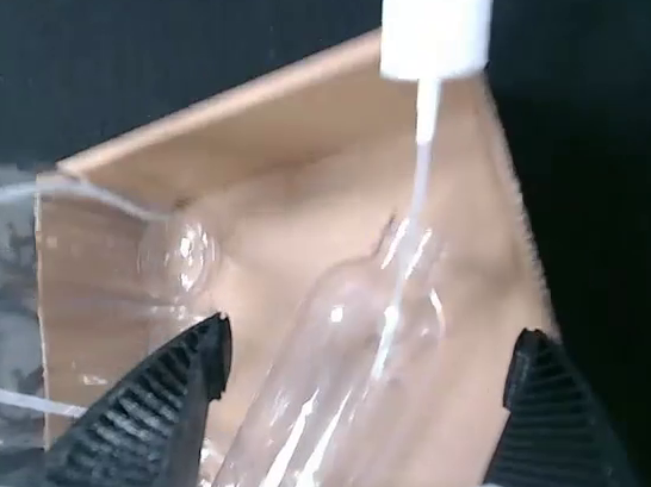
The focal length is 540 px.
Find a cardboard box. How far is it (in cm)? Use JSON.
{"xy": [292, 162], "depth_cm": 19.3}
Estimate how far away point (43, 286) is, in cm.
18.0
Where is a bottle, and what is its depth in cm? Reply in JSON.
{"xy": [329, 411], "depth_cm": 18.2}
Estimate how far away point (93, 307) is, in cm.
19.8
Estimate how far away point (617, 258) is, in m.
0.148
